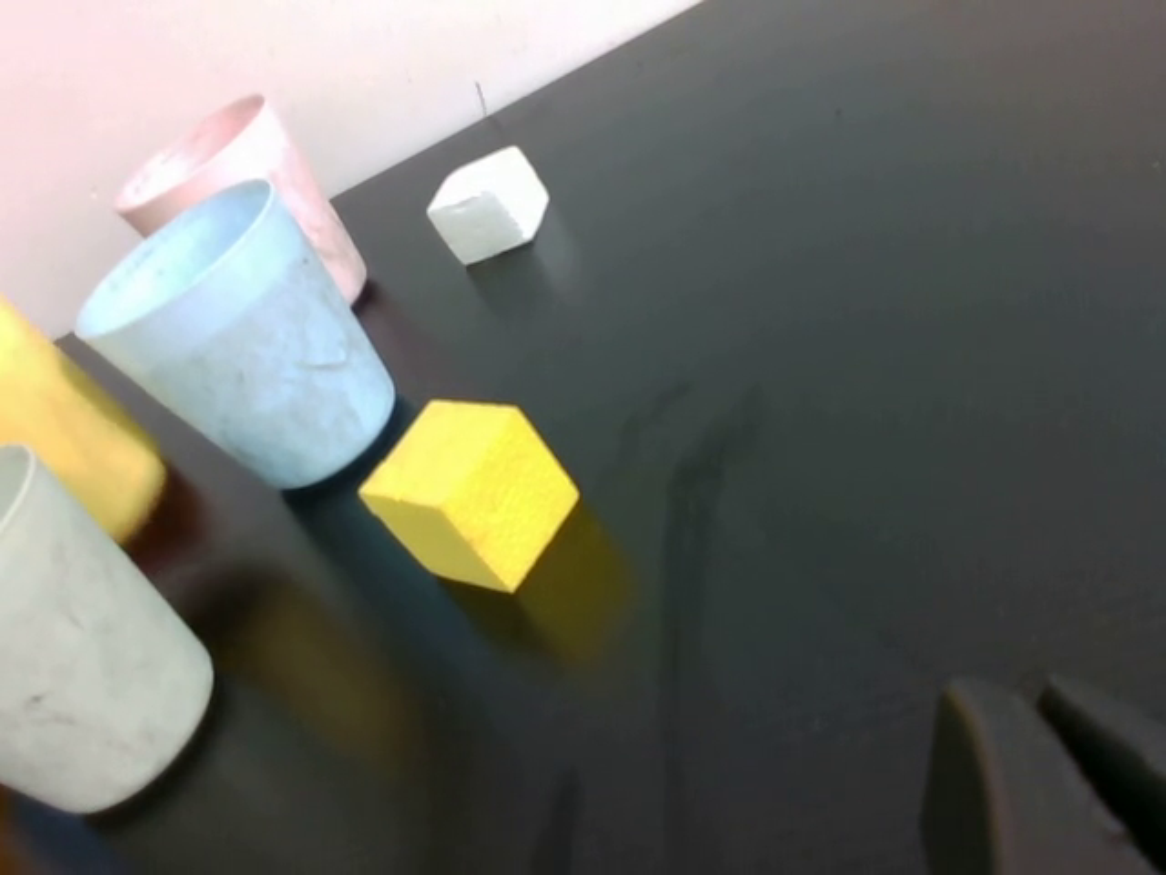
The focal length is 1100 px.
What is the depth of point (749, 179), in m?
0.342
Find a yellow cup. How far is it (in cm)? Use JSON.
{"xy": [119, 491], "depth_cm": 35.9}
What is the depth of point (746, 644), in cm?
22.0
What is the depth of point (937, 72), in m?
0.328
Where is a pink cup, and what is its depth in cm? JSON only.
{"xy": [241, 144], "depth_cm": 41.3}
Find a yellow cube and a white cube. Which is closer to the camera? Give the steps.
Yellow cube: pixel (470, 491), depth ≈ 24.9 cm
White cube: pixel (487, 210), depth ≈ 39.3 cm
Compare the depths: 24.9 < 39.3
Closer to the camera: yellow cube
